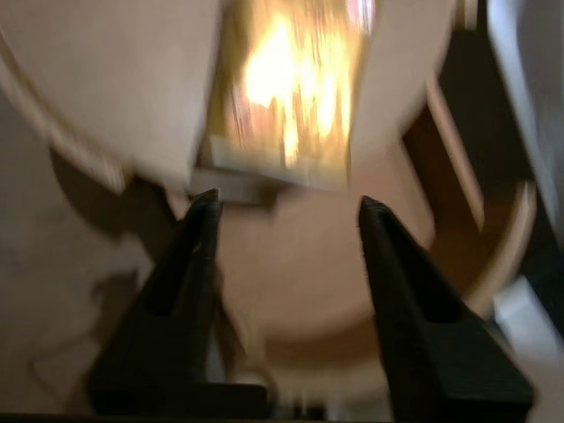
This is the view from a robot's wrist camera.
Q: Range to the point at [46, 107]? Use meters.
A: 0.265 m.
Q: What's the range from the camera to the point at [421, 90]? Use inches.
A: 12.8 in.
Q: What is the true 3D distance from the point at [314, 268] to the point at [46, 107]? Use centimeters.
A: 29.2 cm.
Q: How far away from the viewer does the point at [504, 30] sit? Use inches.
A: 23.9 in.
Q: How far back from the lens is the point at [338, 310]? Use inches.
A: 16.6 in.
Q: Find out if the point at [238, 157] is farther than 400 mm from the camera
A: No.
